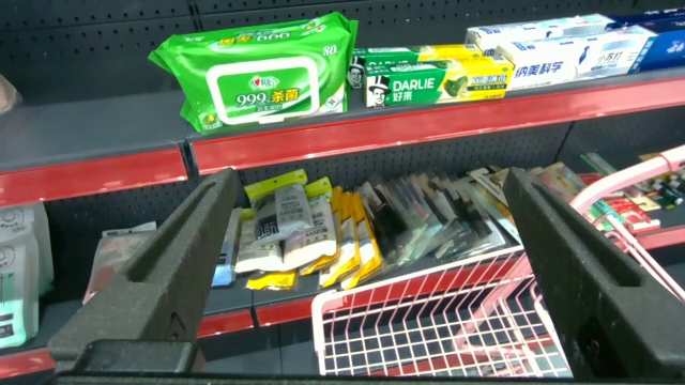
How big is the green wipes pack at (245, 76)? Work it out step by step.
Actual size ~ 18.2 cm
Edges: (181, 85), (349, 62)
Size in pixels = sqrt((349 - 181)**2 + (85 - 62)**2) = 170 px
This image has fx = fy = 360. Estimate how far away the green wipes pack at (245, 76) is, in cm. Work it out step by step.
Depth = focal length * actual size / size in pixels = 360 * 18.2 / 170 = 38.5 cm
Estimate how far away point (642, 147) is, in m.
1.088
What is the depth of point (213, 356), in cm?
104.5
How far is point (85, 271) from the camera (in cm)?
80.6
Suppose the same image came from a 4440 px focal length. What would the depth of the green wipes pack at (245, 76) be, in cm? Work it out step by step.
Depth = focal length * actual size / size in pixels = 4440 * 18.2 / 170 = 475.3 cm
